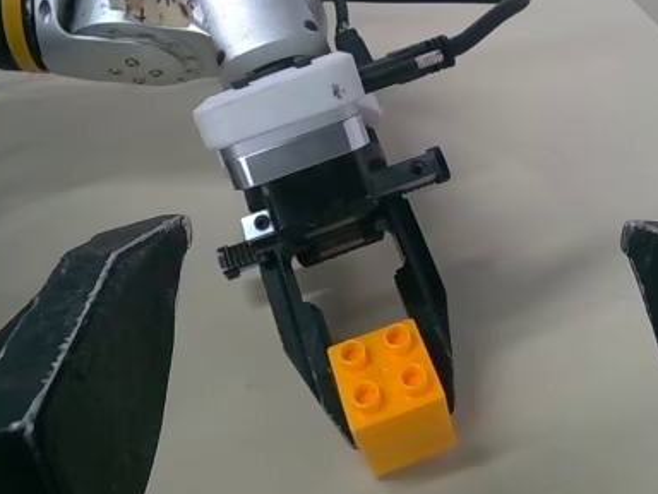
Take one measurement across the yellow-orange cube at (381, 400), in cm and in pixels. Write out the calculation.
Physical span ≈ 2.9 cm
Endpoints: (346, 414), (438, 380)
Span in pixels = sqrt((438 - 346)^2 + (414 - 380)^2) = 98 px
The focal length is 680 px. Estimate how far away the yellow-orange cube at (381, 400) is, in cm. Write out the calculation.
Distance from the camera = focal length * physical span / span in pixels = 680 * 2.9 / 98 = 20.1 cm
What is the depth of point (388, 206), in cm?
24.0
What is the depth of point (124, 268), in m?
0.077
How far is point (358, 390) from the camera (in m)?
0.204
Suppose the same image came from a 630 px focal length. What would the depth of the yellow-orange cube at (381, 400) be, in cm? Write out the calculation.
Distance from the camera = focal length * physical span / span in pixels = 630 * 2.9 / 98 = 18.6 cm
